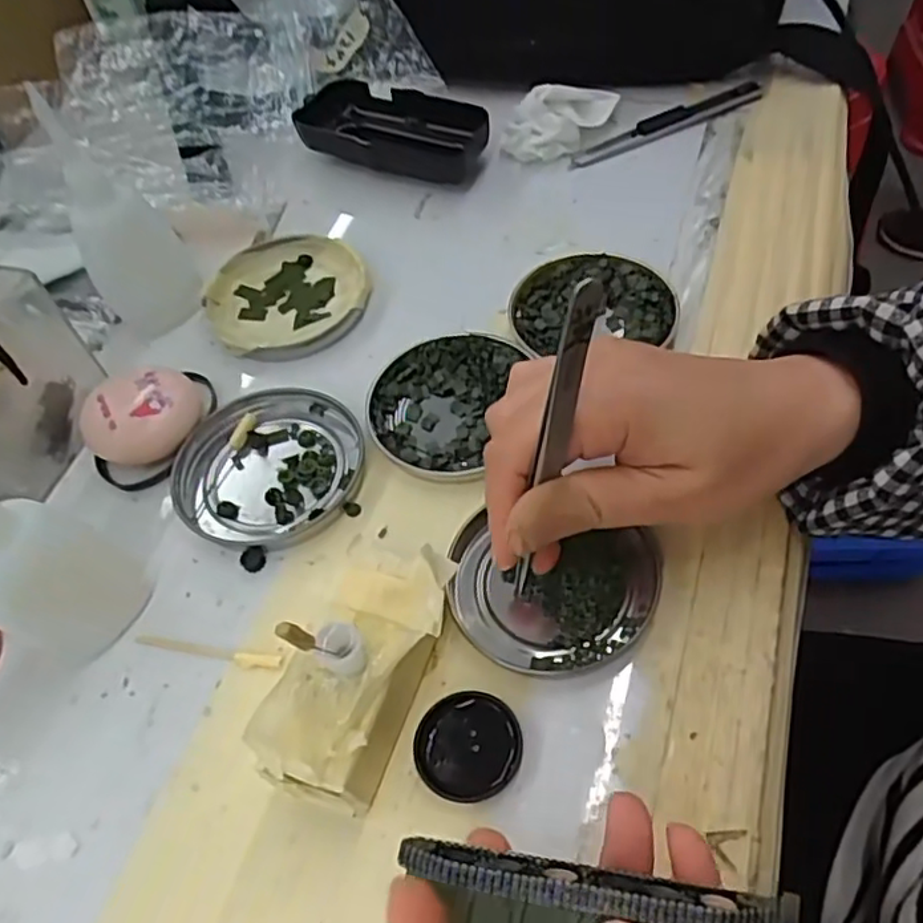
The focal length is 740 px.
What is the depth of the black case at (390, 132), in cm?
43.3
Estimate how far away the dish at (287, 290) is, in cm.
37.6
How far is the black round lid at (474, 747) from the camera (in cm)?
25.4
